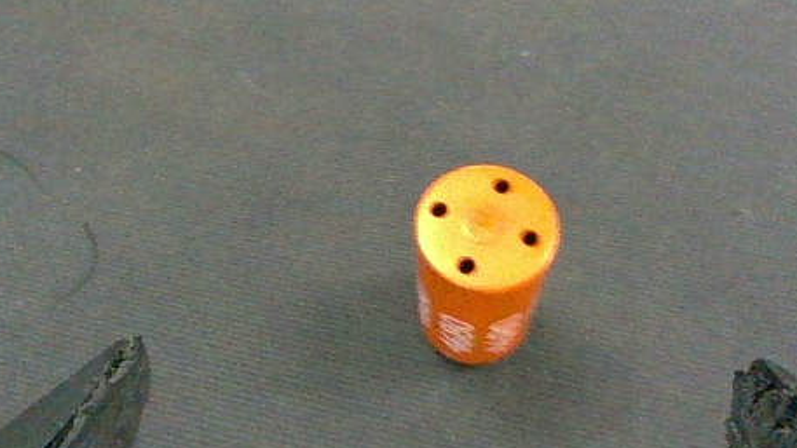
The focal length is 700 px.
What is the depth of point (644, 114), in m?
0.329
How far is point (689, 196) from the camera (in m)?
0.303
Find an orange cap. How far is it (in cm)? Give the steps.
Pixel: (485, 260)
Endpoints: (417, 264), (551, 264)
Size in pixels = 551 − 417 = 134 px
Actual size ≈ 4.1 cm
Distance = focal length × actual size / size in pixels = 700 × 4.1 / 134 = 21.4 cm
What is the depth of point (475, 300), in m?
0.214
